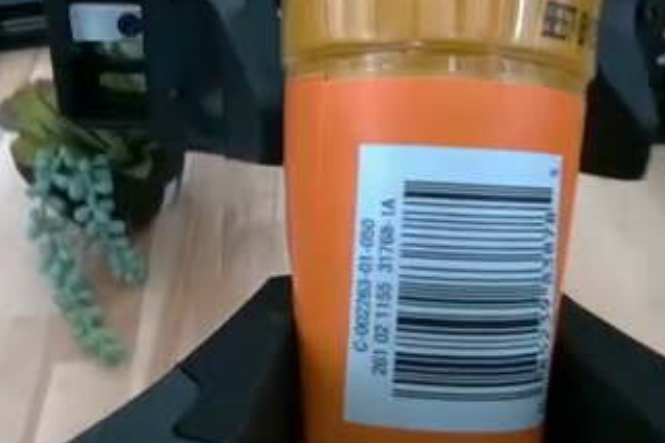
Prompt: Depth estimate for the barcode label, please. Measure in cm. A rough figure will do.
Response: 8 centimeters

